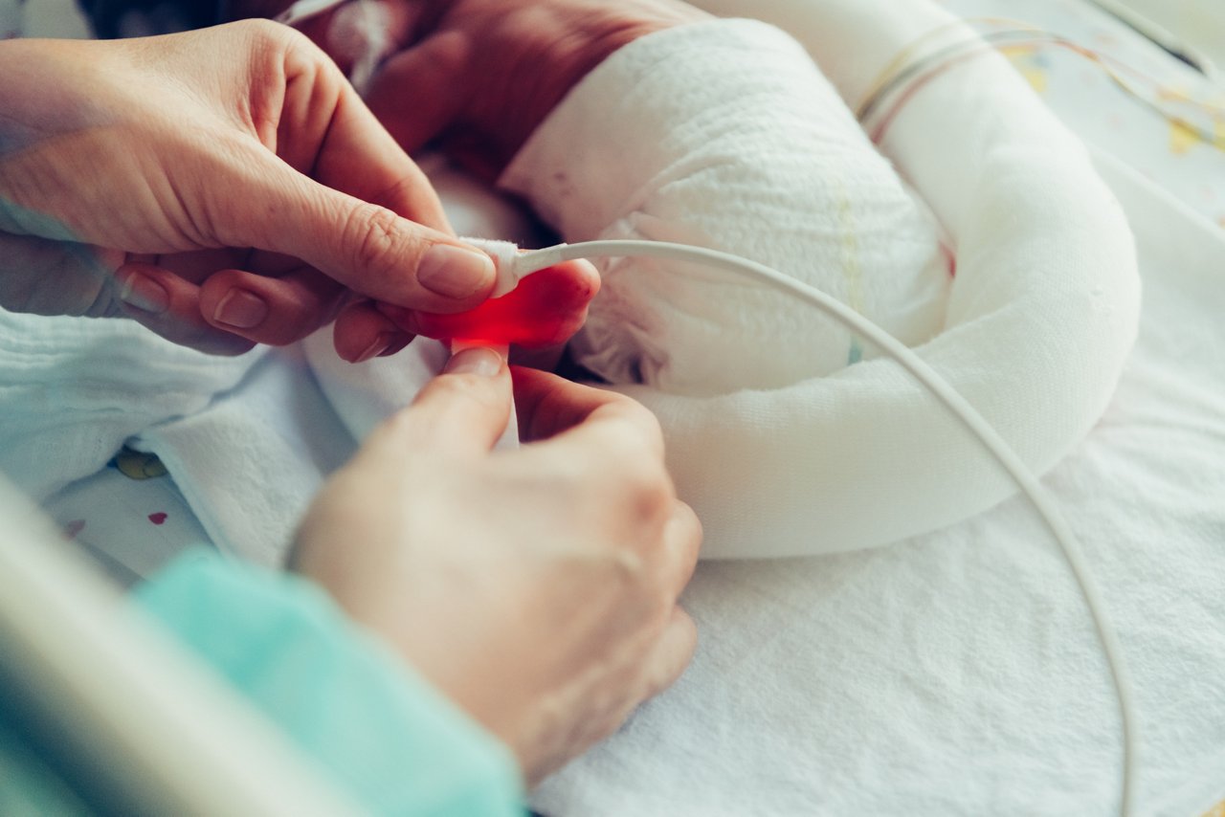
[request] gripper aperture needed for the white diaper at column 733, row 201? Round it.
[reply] 0.12 meters
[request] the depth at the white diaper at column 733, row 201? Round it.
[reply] 0.37 meters
